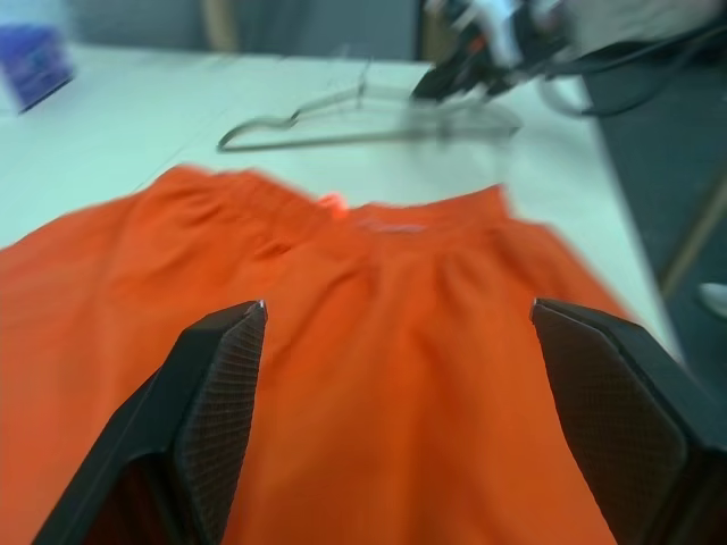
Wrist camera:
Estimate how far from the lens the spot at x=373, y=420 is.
7.5 in
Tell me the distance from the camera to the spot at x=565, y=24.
12.9 in
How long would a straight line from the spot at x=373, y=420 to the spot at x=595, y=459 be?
4.9 in
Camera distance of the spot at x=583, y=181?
14.7 in
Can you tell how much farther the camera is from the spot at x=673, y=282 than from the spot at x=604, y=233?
16.8 in
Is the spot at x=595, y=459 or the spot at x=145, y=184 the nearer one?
the spot at x=595, y=459
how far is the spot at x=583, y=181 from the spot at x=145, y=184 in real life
14.4 in
